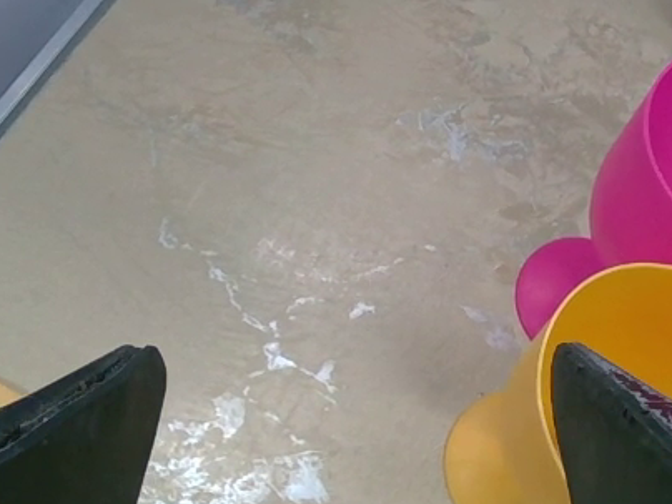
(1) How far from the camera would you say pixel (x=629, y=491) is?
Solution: Roughly 9.9 cm
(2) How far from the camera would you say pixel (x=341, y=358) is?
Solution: Roughly 36.0 cm
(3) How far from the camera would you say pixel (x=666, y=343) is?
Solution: Roughly 22.7 cm
